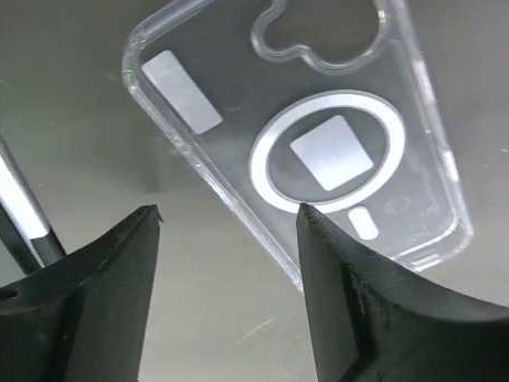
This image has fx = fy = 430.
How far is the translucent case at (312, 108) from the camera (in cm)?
14.0
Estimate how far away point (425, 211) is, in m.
0.18
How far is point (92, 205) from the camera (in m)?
0.16
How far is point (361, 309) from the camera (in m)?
0.07
